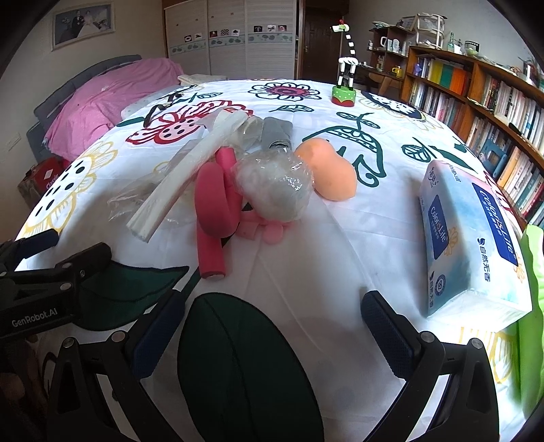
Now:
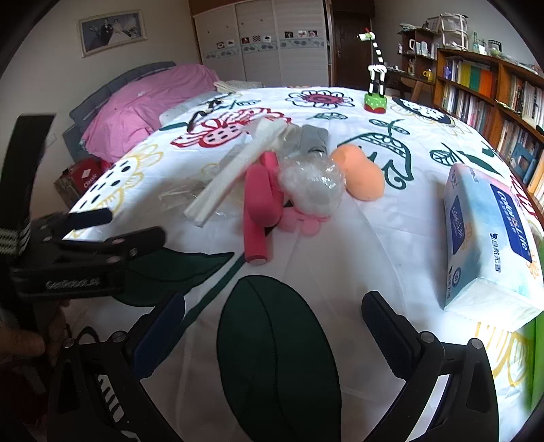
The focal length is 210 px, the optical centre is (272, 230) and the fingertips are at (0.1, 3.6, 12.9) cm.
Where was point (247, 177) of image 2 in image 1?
[198, 178]
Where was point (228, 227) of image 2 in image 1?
[182, 236]
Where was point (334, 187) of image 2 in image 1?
[300, 188]
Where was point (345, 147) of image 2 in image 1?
[312, 141]
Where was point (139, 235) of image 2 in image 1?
[84, 256]
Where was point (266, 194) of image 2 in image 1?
[220, 198]
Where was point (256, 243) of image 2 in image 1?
[211, 256]
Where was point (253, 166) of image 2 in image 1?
[206, 164]
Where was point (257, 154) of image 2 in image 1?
[212, 150]
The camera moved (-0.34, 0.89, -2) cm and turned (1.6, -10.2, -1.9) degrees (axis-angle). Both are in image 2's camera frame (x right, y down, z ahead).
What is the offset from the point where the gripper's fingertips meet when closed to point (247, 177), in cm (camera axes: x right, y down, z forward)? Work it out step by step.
In image 1: (198, 178)
Lens distortion: small
Corrected for the turn = (198, 178) rotated by (-1.6, 10.2, 1.9) degrees = (240, 185)
Disparity in y = 185 - 177 = 8 px, too small to triangulate
Estimated depth ≈ 13.9 cm
Right of the camera = (x - centre x) × depth / focal length = (247 - 272) × 13.9 / 210 = -1.7 cm
Down from the camera = (y - centre y) × depth / focal length = (177 - 230) × 13.9 / 210 = -3.5 cm
Offset = (right, down, depth) - fingertips = (-1.7, -3.5, 13.9) - (0.1, 3.6, 12.9) = (-1.8, -7.1, 1.0) cm
Between the fingers? no
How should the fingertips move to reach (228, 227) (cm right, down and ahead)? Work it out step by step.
In image 1: (182, 236)
Lens distortion: small
Corrected for the turn = (182, 236) rotated by (-1.6, 10.2, 1.9) degrees = (223, 239)
Disparity in y = 239 - 227 = 12 px
Pixels from centre = 239 - 230 = 9 px
Depth = (focal length × move down - pixels from centre × move ahead) / disparity = (210 × 0.89 - 9 × (-2)) / 12 = (186.9 - (-18)) / 12 = 204.9 / 12 = 17.1 cm
Right of the camera = (x - centre x) × depth / focal length = (228 - 272) × 17.1 / 210 = -3.6 cm
Down from the camera = (y - centre y) × depth / focal length = (227 - 230) × 17.1 / 210 = -0.2 cm
Offset = (right, down, depth) - fingertips = (-3.6, -0.2, 17.1) - (0.1, 3.6, 12.9) = (-3.7, -3.8, 4.2) cm
Between the fingers? no
